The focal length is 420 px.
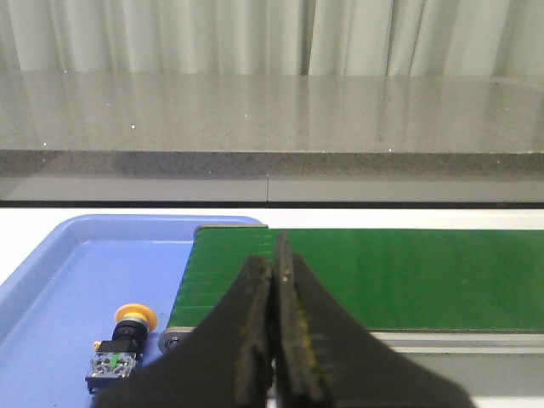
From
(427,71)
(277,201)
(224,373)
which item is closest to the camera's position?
(224,373)

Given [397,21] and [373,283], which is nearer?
[373,283]

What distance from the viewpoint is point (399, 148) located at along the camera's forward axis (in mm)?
626

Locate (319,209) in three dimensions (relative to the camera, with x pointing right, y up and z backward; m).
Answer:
(0.072, -0.038, -0.641)

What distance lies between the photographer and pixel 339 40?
1084 millimetres

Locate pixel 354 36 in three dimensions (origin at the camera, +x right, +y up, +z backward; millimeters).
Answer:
(212, 383, -1083)

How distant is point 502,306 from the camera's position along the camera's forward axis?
346mm

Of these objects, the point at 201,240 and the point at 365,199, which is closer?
the point at 201,240

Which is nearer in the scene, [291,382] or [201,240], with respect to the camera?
[291,382]

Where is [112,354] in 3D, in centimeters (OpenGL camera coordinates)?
(-13.3, -14.2, -35.0)

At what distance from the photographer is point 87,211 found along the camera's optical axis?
622 mm

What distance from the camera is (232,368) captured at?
0.207 feet

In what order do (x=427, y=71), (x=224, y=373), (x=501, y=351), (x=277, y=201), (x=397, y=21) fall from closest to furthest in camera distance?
(x=224, y=373) < (x=501, y=351) < (x=277, y=201) < (x=397, y=21) < (x=427, y=71)

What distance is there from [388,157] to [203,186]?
27.8cm

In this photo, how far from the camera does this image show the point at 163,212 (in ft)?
2.055

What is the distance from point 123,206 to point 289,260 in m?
0.582

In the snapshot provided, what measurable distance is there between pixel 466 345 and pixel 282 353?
302 millimetres

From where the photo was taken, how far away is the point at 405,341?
322mm

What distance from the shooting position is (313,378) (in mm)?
62

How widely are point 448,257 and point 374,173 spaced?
232 mm

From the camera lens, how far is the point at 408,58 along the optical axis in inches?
44.60

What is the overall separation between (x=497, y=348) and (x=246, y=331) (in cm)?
32.6

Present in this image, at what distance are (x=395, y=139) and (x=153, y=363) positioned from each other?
2.102 feet
